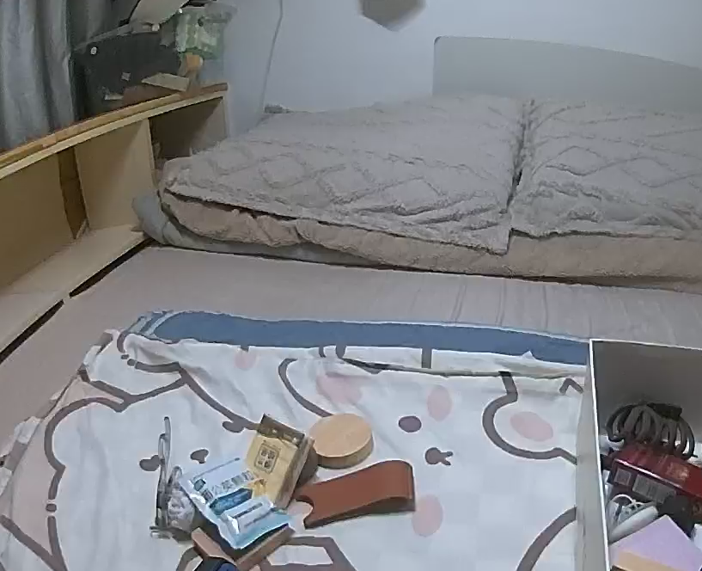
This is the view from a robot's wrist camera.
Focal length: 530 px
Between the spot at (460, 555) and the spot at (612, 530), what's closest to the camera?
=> The nearer one is the spot at (612, 530).
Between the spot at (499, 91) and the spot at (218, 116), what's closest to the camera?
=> The nearer one is the spot at (499, 91).
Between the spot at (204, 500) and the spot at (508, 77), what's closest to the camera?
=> The nearer one is the spot at (204, 500).
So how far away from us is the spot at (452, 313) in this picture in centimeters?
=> About 78.2 cm.
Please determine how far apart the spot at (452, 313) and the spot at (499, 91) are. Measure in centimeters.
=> They're about 65.6 cm apart.
